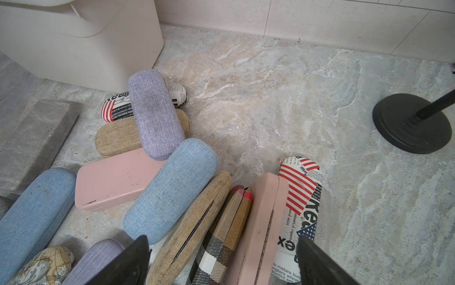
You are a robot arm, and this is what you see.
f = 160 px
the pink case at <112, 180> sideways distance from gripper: Left 16.8cm
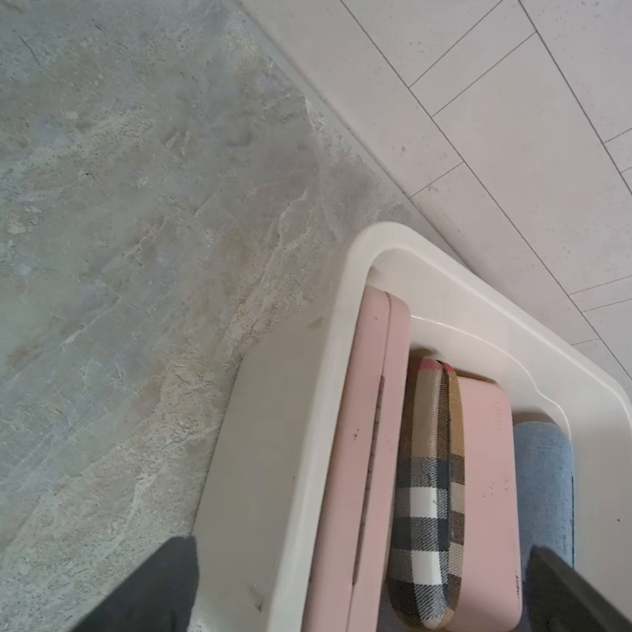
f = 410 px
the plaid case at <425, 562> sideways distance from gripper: Right 3.5cm
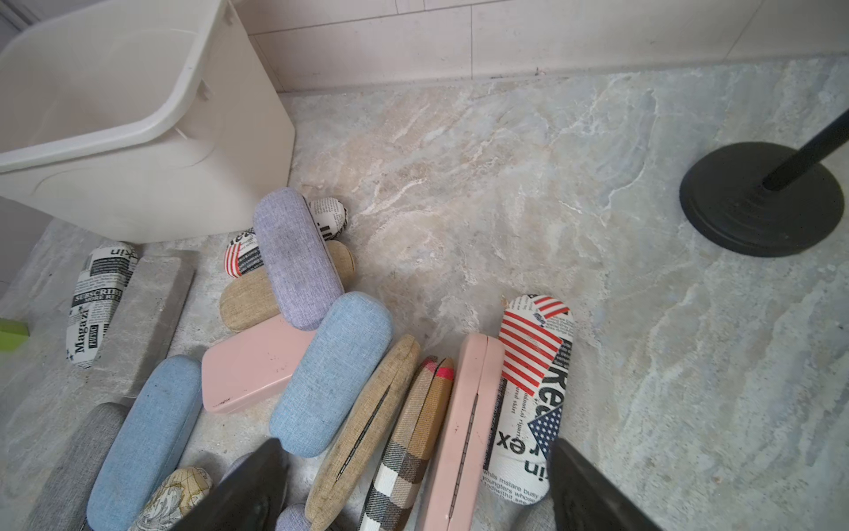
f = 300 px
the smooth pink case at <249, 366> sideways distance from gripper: Left 17.1cm
